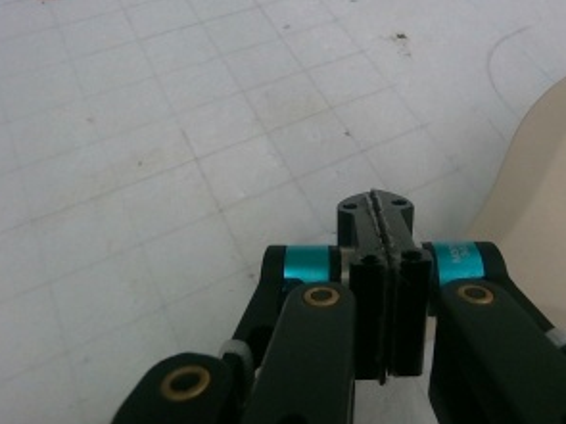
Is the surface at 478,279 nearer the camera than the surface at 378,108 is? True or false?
true
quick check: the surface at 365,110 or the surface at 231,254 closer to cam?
surface at 231,254
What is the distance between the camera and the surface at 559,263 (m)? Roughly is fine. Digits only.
0.08
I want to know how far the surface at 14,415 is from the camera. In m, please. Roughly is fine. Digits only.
0.10
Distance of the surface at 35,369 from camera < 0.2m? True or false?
true
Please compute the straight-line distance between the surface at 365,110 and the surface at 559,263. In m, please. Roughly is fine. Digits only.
0.08
